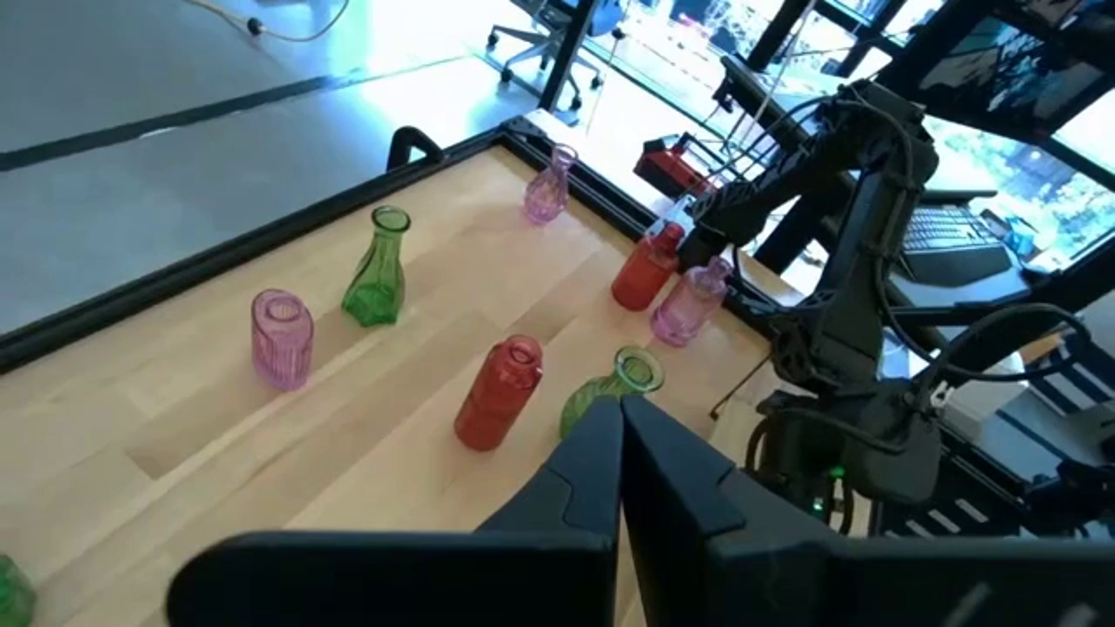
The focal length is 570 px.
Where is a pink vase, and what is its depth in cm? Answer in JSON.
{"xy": [281, 314], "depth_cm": 47.5}
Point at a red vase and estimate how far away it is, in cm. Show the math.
Position in the image: (509, 377)
Opposite edges: (476, 379), (523, 405)
Apparent size = √((523 - 476)² + (405 - 379)²) = 54 px
Actual size ≈ 4.7 cm
Depth = focal length · actual size / apparent size = 570 · 4.7 / 54 = 49.6 cm
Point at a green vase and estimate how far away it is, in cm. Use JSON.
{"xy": [636, 377], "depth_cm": 52.9}
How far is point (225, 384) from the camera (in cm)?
49.5
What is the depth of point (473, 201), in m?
0.795
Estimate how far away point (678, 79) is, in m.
3.313
